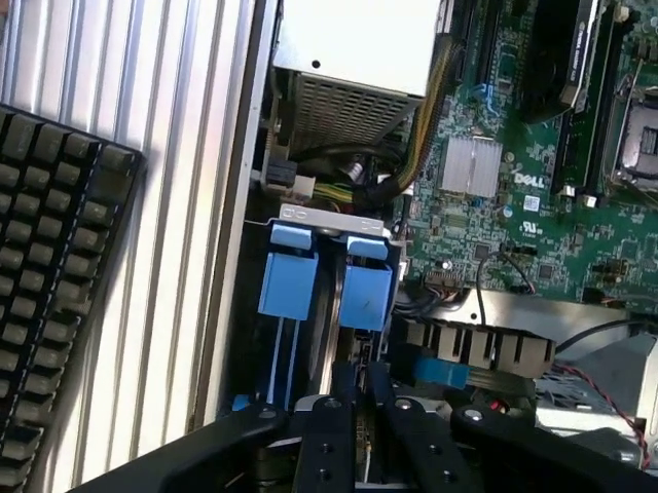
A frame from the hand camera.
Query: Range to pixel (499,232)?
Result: Roughly 32.6 centimetres from the viewpoint.
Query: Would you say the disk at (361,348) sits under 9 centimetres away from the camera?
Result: No.
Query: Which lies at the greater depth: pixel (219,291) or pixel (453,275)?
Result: I'd go with pixel (453,275).
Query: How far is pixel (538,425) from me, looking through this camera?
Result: 25.1 centimetres.
